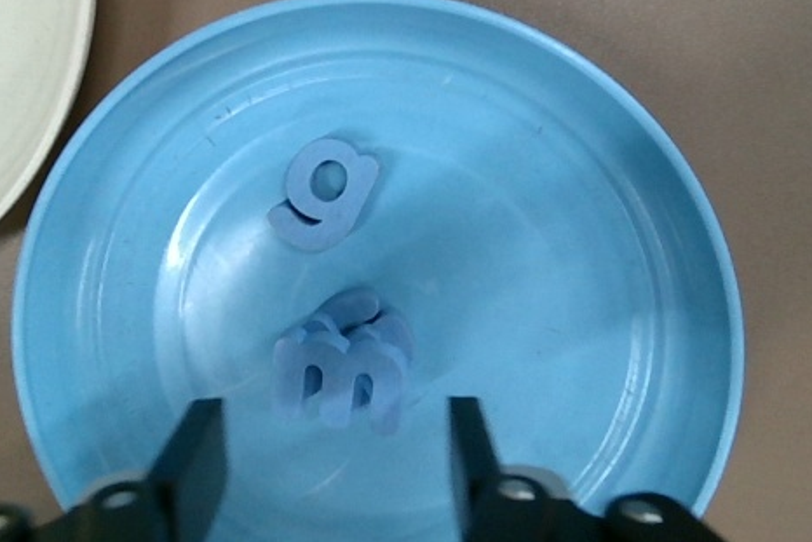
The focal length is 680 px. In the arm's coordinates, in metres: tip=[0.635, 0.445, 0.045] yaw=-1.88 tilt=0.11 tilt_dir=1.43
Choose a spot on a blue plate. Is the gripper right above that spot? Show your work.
Blue plate: pixel (539, 232)
Going straight down, the gripper lands at: (347, 388)
Error right in the image ≈ 0.053 m
Error up in the image ≈ 0.040 m
Image right, in the arm's axes = (cos(yaw), sin(yaw)) = (cos(-1.88), sin(-1.88)) = (-0.304, -0.953)
Image up, in the arm's axes = (-sin(yaw), cos(yaw)) = (0.953, -0.304)
Move = error right × image right + error up × image up = 0.053 × (-0.304, -0.953) + 0.040 × (0.953, -0.304) = (0.022, -0.063) m
New position = tip + move = (0.635, 0.445) + (0.022, -0.063) = (0.657, 0.382) m
Length of the move = √(0.022² + (-0.063)²) = 0.067 m
Lined up (within 0.02 m)? 0.067 ≥ 0.02, so no
